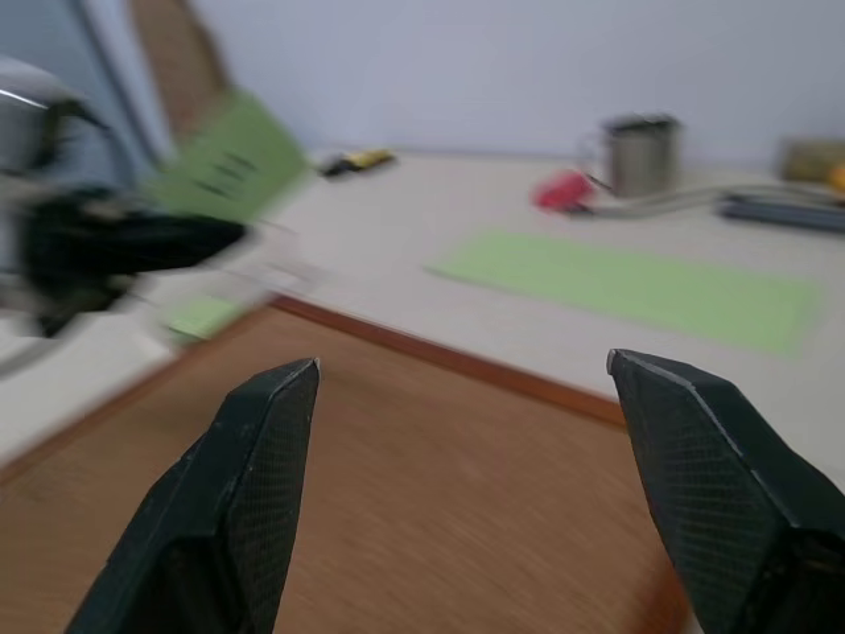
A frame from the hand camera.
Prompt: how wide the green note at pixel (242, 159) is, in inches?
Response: 2.5 inches, roughly.

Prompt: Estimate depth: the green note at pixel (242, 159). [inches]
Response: The green note at pixel (242, 159) sits about 10.3 inches away.

